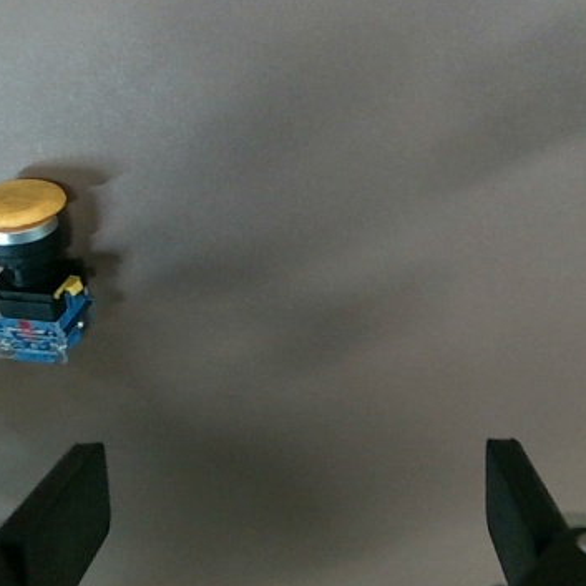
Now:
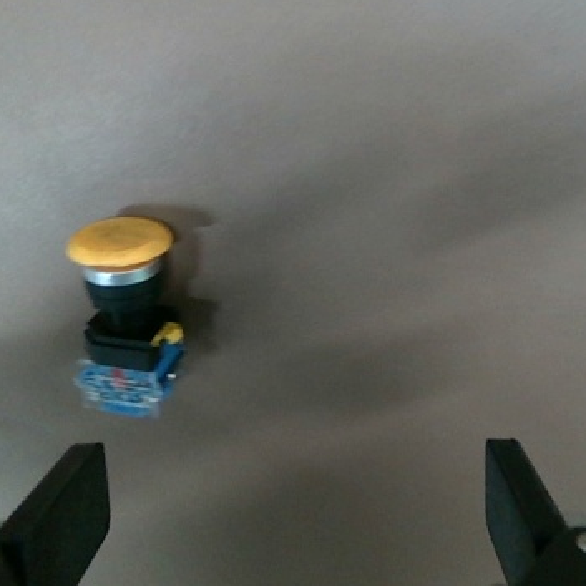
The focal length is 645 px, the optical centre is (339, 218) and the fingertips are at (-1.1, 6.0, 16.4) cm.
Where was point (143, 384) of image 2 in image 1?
[50, 333]
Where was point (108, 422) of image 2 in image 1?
[22, 369]
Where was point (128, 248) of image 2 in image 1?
[21, 209]
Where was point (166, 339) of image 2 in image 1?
[68, 291]
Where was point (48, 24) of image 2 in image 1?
out of view
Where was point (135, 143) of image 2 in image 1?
[26, 108]
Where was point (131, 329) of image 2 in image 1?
[35, 283]
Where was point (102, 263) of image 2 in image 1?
out of view
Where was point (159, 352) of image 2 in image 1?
[63, 303]
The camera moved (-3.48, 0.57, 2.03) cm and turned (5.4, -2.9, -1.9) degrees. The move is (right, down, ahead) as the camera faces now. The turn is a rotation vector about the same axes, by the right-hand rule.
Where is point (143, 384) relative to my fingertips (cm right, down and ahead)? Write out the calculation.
In image 1: (50, 333)
Lens distortion: small
With the camera's turn undone = (50, 333) rotated by (-5.4, 2.9, 1.9) degrees = (78, 385)
Disparity in x = 78 - 143 = -65 px
Pixels from centre = 78 - 339 = -261 px
Depth = (focal length * move right - pixels from centre * move ahead) / disparity = (645 * (-3.48) - (-261) * 2.03) / (-65) = (-2244.6 - (-529.83)) / (-65) = -1714.77 / (-65) = 26.4 cm
Right of the camera = (x - centre x) * depth / focal length = (143 - 339) * 26.4 / 645 = -8.0 cm
Down from the camera = (y - centre y) * depth / focal length = (384 - 218) * 26.4 / 645 = 6.8 cm
Offset = (right, down, depth) - fingertips = (-8.0, 6.8, 26.4) - (-1.1, 6.0, 16.4) = (-6.9, 0.8, 10.0) cm
Between the fingers? no
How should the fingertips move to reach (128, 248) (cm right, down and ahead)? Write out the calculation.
In image 1: (21, 209)
Lens distortion: small
With the camera's turn undone = (21, 209) rotated by (-5.4, 2.9, 1.9) degrees = (59, 260)
Disparity in x = 59 - 128 = -69 px
Pixels from centre = 59 - 339 = -280 px
Depth = (focal length * move right - pixels from centre * move ahead) / disparity = (645 * (-3.48) - (-280) * 2.03) / (-69) = (-2244.6 - (-568.4)) / (-69) = -1676.2 / (-69) = 24.3 cm
Right of the camera = (x - centre x) * depth / focal length = (128 - 339) * 24.3 / 645 = -7.9 cm
Down from the camera = (y - centre y) * depth / focal length = (248 - 218) * 24.3 / 645 = 1.1 cm
Offset = (right, down, depth) - fingertips = (-7.9, 1.1, 24.3) - (-1.1, 6.0, 16.4) = (-6.8, -4.9, 7.9) cm
Between the fingers? no
